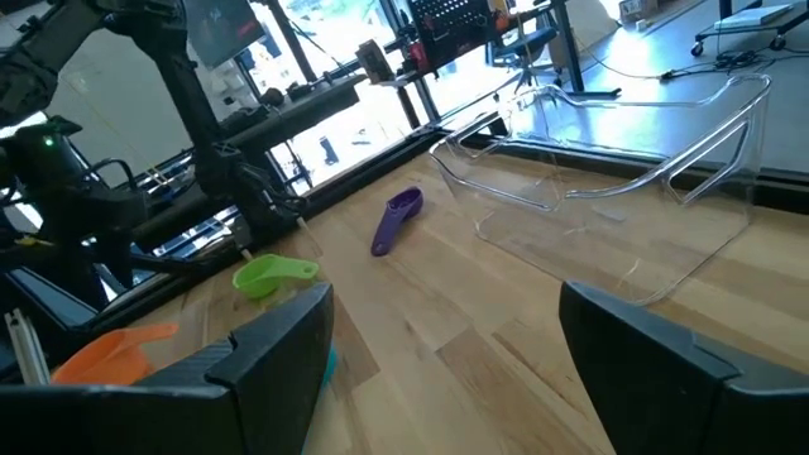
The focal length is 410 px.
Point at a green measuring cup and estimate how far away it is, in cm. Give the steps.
Pixel: (259, 277)
Edges: (234, 287), (303, 260)
Size in pixels = √((303 - 234)² + (287 - 260)²) = 74 px
Physical size ≈ 10.2 cm
Depth = focal length · physical size / size in pixels = 410 · 10.2 / 74 = 56.5 cm
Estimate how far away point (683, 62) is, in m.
2.70
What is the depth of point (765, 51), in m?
2.46
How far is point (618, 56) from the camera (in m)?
3.34
